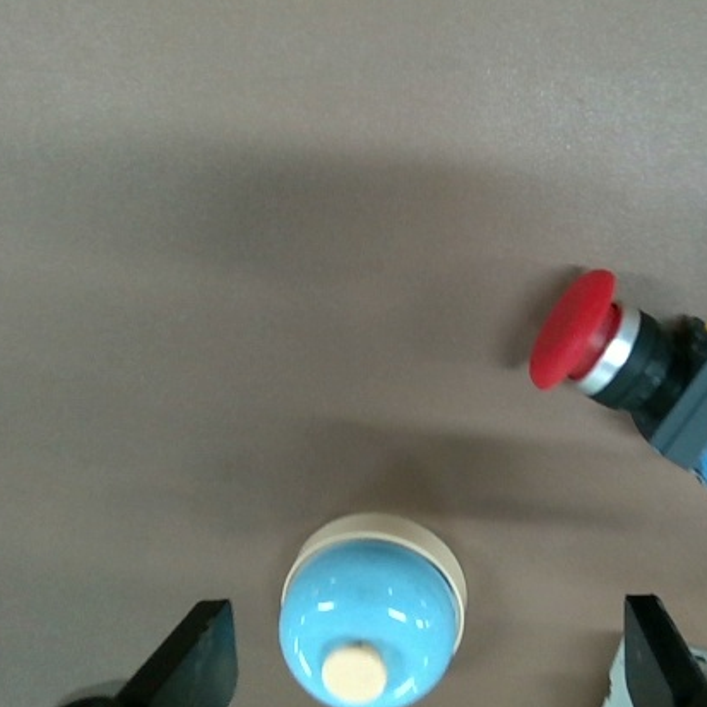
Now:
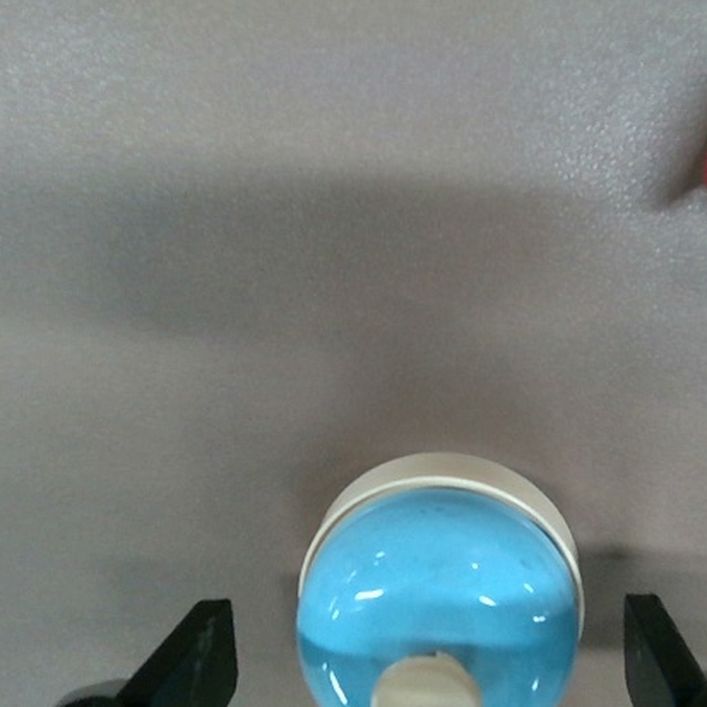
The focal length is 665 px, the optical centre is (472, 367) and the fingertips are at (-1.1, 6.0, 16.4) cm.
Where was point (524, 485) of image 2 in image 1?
[430, 538]
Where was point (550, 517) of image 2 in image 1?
[444, 560]
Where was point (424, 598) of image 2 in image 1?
[357, 611]
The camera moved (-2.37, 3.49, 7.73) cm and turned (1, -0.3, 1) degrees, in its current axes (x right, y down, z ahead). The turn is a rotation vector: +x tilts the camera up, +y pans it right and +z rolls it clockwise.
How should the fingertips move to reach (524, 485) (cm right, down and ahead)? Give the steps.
Match in image 1: (430, 538)
Lens distortion: small
With the camera's turn undone = (430, 538) rotated by (-1, 0.3, -1) degrees = (436, 551)
Shift in x = 436 − 524 = -88 px
Pixels from centre = 436 − 472 = -36 px
Depth = (focal length × move right − pixels from centre × move ahead) ÷ shift = (665 × (-2.37) − (-36) × 7.73) ÷ (-88) = (-1576.05 − (-278.28)) ÷ (-88) = -1297.77 ÷ (-88) = 14.7 cm
Right of the camera = (x − centre x) × depth ÷ focal length = (524 − 472) × 14.7 ÷ 665 = 1.1 cm
Down from the camera = (y − centre y) × depth ÷ focal length = (485 − 367) × 14.7 ÷ 665 = 2.6 cm
From the fingertips = (right, down, depth) − fingertips = (1.1, 2.6, 14.7) − (-1.1, 6.0, 16.4) = (2.2, -3.4, -1.7) cm
Is that point where the fingertips would close? no
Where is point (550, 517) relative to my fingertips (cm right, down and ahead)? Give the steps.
Match in image 1: (444, 560)
Lens distortion: small
With the camera's turn undone = (444, 560) rotated by (-1, 0.3, -1) degrees = (451, 573)
Shift in x = 451 − 550 = -99 px
Pixels from centre = 451 − 472 = -21 px
Depth = (focal length × move right − pixels from centre × move ahead) ÷ shift = (665 × (-2.37) − (-21) × 7.73) ÷ (-99) = (-1576.05 − (-162.33)) ÷ (-99) = -1413.72 ÷ (-99) = 14.3 cm
Right of the camera = (x − centre x) × depth ÷ focal length = (550 − 472) × 14.3 ÷ 665 = 1.7 cm
Down from the camera = (y − centre y) × depth ÷ focal length = (517 − 367) × 14.3 ÷ 665 = 3.2 cm
From the fingertips = (right, down, depth) − fingertips = (1.7, 3.2, 14.3) − (-1.1, 6.0, 16.4) = (2.8, -2.8, -2.1) cm
Is that point where the fingertips would close? no
